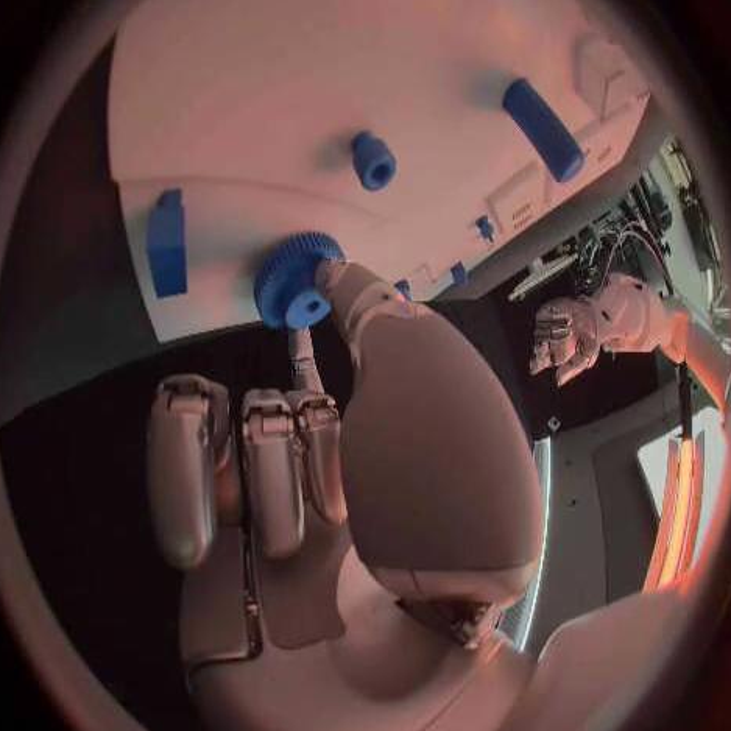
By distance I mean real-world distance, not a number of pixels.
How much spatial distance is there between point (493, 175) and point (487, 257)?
21.2cm

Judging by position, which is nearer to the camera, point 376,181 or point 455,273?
point 376,181

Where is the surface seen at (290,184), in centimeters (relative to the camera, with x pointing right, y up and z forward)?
(-2.7, 5.4, 6.5)

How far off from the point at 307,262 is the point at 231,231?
46 mm

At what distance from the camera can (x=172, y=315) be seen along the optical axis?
9.4 cm

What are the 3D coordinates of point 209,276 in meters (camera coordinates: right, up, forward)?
(-0.082, 0.038, 0.089)

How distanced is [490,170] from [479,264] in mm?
228

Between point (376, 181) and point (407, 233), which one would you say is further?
point (407, 233)

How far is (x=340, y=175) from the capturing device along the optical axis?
2.79 inches

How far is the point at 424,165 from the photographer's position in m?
0.083

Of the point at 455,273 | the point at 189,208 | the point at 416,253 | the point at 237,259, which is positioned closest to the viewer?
the point at 189,208

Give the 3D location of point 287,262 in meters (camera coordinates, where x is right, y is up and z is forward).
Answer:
(-0.042, 0.045, 0.105)

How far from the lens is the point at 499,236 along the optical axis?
0.754 feet

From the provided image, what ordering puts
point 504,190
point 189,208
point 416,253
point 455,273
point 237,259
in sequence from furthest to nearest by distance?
point 455,273 → point 416,253 → point 504,190 → point 237,259 → point 189,208

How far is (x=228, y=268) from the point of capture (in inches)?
3.67

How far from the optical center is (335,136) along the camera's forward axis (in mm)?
54

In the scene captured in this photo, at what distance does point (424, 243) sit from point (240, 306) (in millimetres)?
159

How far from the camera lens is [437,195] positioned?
0.114m

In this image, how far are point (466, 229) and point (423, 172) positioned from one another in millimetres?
125

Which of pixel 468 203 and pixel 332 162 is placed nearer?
pixel 332 162

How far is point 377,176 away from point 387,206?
0.163 feet

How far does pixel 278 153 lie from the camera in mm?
50

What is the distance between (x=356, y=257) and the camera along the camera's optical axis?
0.149 meters
